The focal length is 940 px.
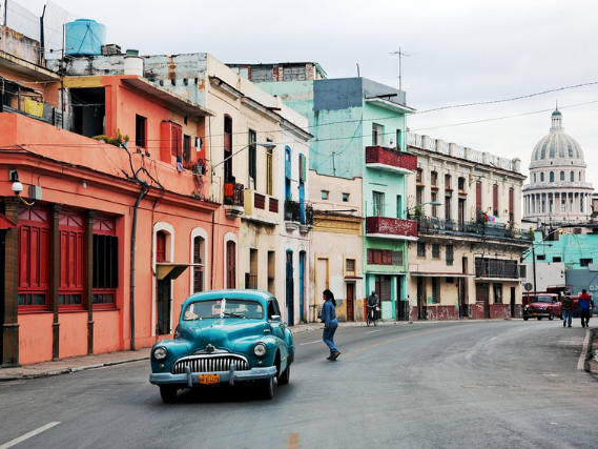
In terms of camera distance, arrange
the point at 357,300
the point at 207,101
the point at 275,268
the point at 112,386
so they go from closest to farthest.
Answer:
the point at 112,386
the point at 207,101
the point at 275,268
the point at 357,300

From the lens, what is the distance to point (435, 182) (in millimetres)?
65297

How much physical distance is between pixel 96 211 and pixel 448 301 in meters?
43.0

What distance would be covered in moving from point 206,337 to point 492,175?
60475 mm

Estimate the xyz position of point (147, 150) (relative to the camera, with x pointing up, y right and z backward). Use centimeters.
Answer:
(236, -485, -3030)

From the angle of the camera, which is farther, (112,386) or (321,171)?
(321,171)

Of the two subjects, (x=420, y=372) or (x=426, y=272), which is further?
(x=426, y=272)

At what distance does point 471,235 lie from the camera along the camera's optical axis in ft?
222

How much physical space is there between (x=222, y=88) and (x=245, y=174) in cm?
429

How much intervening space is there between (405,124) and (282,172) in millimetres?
19284

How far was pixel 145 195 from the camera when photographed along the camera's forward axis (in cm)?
2856

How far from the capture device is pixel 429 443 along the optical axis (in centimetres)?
986

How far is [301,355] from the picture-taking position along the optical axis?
2378 cm

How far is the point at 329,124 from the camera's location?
5667 cm

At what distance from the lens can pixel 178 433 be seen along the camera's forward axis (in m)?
10.8

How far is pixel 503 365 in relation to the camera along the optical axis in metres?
21.1

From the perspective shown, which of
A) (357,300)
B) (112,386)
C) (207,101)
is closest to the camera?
(112,386)

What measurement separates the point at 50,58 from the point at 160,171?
530 cm

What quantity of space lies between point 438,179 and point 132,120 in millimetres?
39177

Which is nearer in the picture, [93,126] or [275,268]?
[93,126]

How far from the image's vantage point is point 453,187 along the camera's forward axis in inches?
2629

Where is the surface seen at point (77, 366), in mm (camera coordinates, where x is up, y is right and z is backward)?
(-3240, -5063, -21613)

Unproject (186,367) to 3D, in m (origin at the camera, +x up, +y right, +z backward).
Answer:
(-2.05, -1.61, -13.56)
